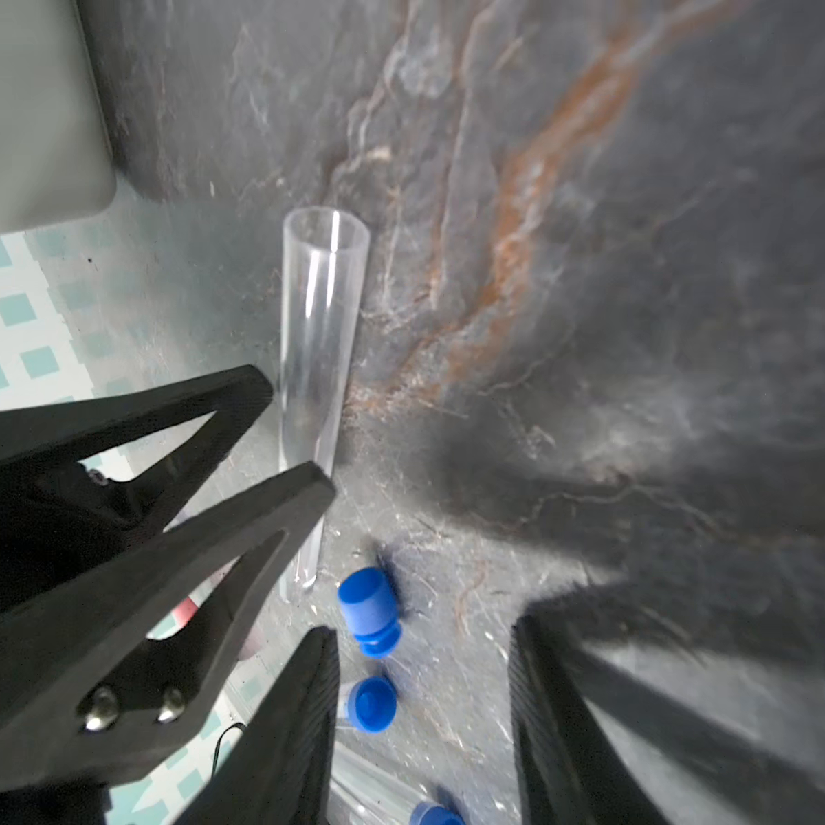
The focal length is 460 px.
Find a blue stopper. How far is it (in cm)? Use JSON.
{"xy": [368, 603], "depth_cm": 12.6}
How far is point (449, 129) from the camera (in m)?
0.07
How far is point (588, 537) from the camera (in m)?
0.07
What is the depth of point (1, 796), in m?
0.10
